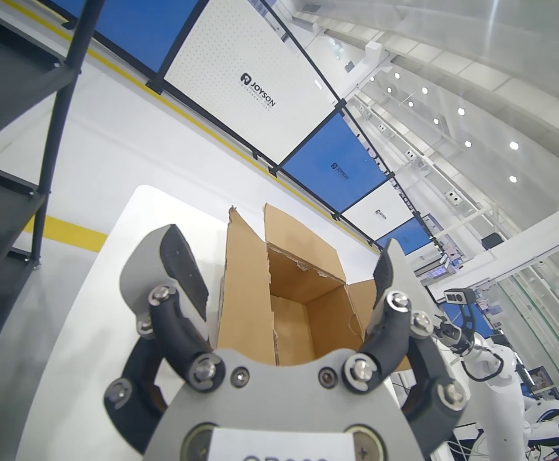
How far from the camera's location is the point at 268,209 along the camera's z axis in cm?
49.9

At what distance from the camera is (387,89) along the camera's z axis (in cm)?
642.4

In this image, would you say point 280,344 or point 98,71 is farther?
point 98,71

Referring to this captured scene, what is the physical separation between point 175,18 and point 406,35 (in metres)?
6.035

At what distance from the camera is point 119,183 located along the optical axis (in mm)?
1089

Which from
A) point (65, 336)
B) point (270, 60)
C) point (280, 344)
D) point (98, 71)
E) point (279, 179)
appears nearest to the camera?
point (65, 336)

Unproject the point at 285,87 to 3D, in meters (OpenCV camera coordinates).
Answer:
(0.016, -1.413, 2.006)

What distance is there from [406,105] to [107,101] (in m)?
7.575

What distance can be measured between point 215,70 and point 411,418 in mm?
2426

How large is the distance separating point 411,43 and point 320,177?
5.399 m

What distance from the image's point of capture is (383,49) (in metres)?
5.464

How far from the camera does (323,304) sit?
60.7cm

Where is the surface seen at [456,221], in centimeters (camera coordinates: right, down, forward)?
(455.2, -25.5, 533.1)

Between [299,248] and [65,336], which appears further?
[299,248]

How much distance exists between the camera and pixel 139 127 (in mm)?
1438

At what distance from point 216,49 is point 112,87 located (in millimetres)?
901

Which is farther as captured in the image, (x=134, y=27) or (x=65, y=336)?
(x=134, y=27)

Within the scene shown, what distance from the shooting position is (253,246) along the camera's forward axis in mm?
366

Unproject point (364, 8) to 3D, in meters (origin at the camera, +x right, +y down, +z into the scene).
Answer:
(2.206, -6.149, 5.264)

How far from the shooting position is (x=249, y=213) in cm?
185.0

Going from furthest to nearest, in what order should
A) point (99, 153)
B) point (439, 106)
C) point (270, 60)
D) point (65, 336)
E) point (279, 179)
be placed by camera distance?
point (439, 106) → point (279, 179) → point (270, 60) → point (99, 153) → point (65, 336)

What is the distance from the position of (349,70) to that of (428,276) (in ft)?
20.635

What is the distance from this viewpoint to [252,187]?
2148 millimetres
